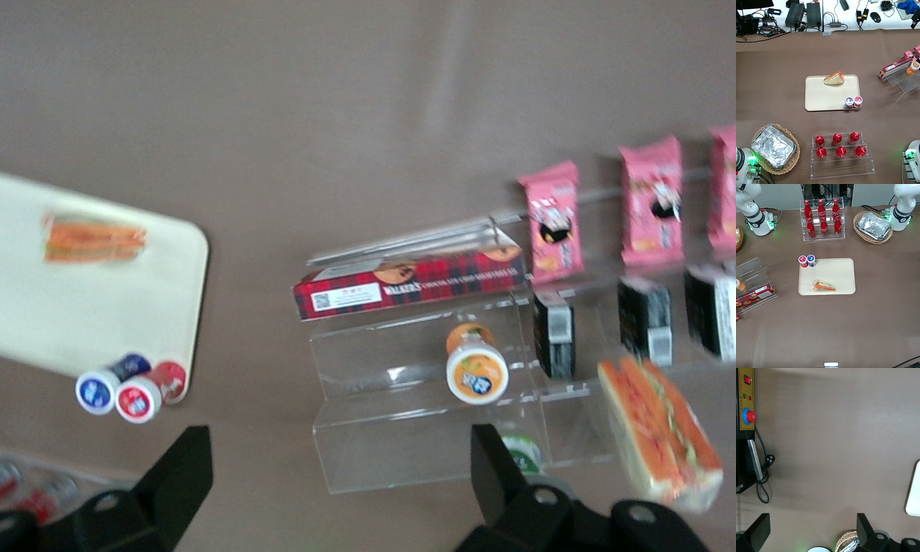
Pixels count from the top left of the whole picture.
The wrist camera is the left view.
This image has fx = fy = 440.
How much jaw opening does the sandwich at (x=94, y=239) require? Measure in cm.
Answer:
5.2 cm or so.
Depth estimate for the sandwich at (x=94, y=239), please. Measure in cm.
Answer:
Looks like 55.7 cm.
